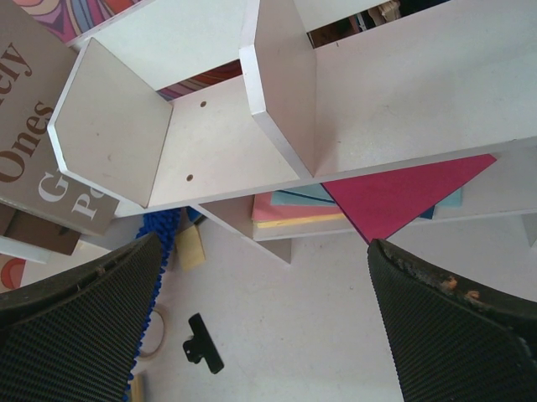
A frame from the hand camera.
The left/right displacement of the pink folder at x=379, y=203 relative to the tool tip is 12.0 centimetres right.
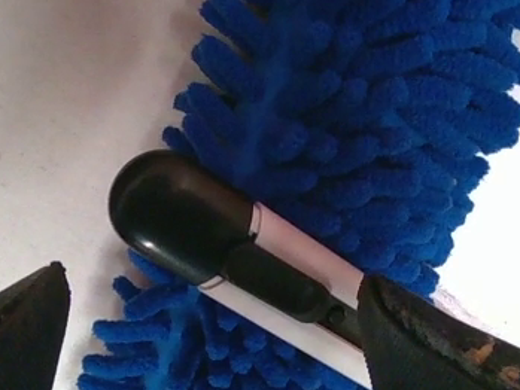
The left/right displacement of the blue fluff relative to the tool tip is 3.7 centimetres right.
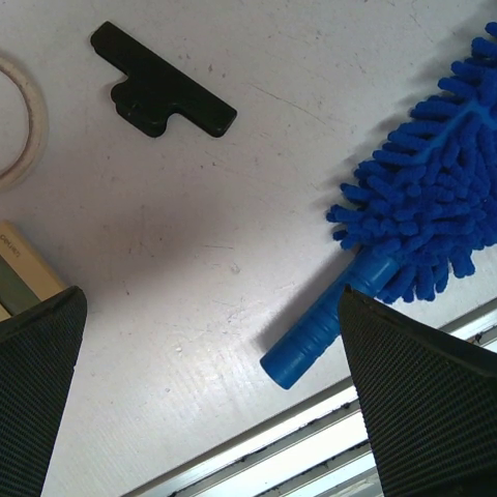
The left/right displacement of the blue fluff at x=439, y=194 relative to the tool tip is 12.5 centimetres right.
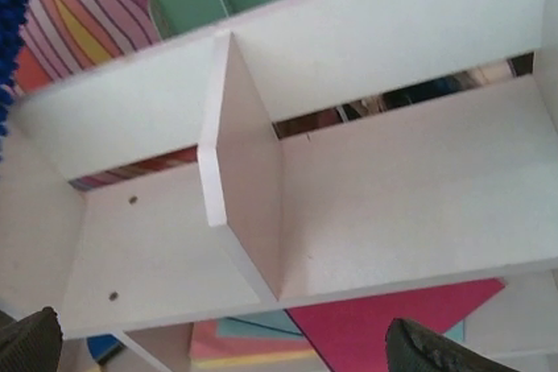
The left/right displacement of the divider at x=239, y=152 relative to the tool tip is 0.6 centimetres right.
